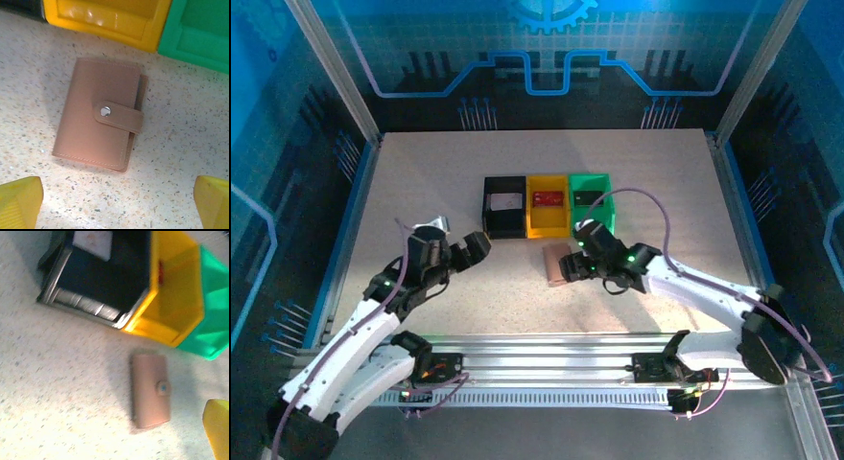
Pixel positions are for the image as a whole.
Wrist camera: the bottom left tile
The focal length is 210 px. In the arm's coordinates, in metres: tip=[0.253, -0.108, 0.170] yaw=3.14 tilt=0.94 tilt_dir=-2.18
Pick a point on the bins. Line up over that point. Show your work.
Bins: at (175, 304)
Where the gripper would land: (2, 396)
Offset right in the picture ≈ 0.254 m
Offset up in the picture ≈ 0.144 m
Picture right, in the arm's axes = (cos(yaw), sin(yaw)) = (cos(3.14), sin(3.14)) = (-1.000, 0.002)
Picture up, in the arm's axes = (-sin(yaw), cos(yaw)) = (-0.002, -1.000)
Move = offset right · picture right + offset up · picture up = 0.254 · (-1.000, 0.002) + 0.144 · (-0.002, -1.000) = (-0.254, -0.143) m
New position = tip + move = (0.253, -0.108) + (-0.254, -0.143) = (-0.001, -0.251) m
Length of the move = √((-0.254)² + (-0.143)²) = 0.291 m
Lined up already (within 0.02 m)? 0.291 ≥ 0.02, so no
